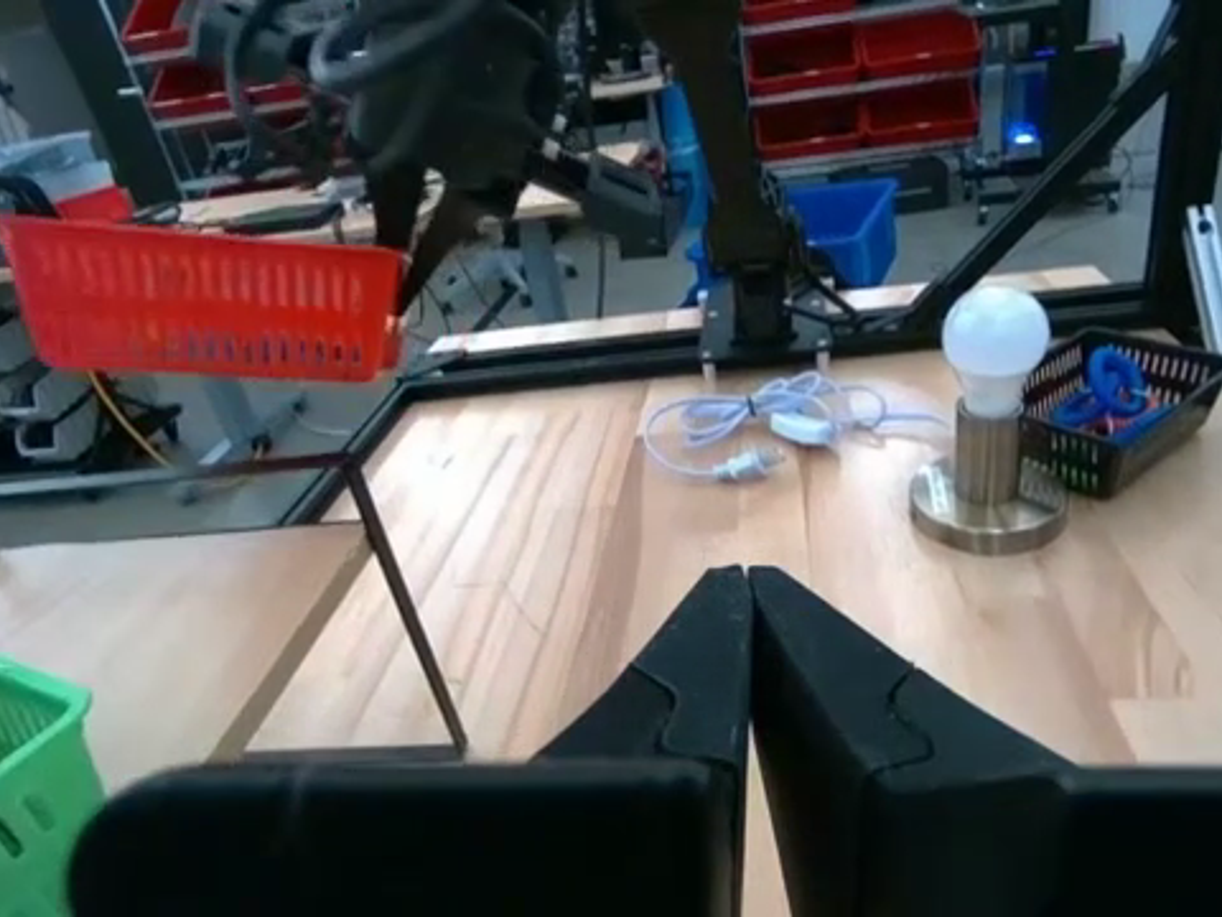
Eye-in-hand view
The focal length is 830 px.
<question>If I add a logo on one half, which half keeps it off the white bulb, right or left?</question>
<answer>left</answer>
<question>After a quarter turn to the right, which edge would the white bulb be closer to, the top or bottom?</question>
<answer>bottom</answer>
